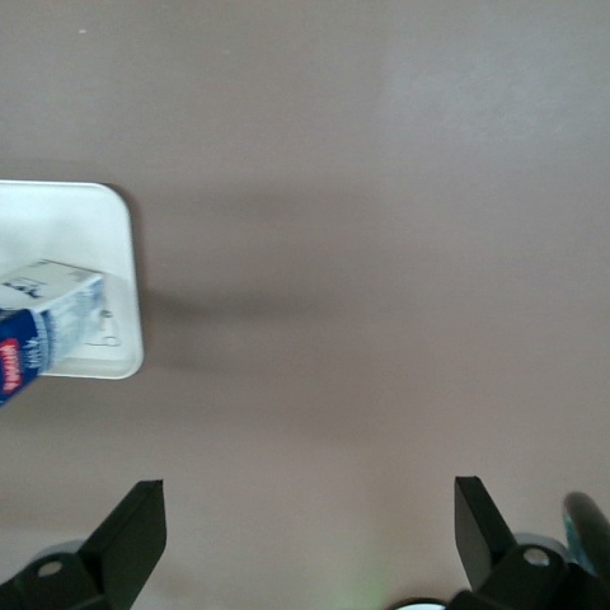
**Question:** Distance of the milk at (3, 351) from the lens? Give it in metres.
**Answer:** Approximately 0.392 m.

**Question:** If I wanted my jaws lined up with the milk at (3, 351), how far would I slide sideways? Give it in metres.
**Answer:** 0.260 m left.

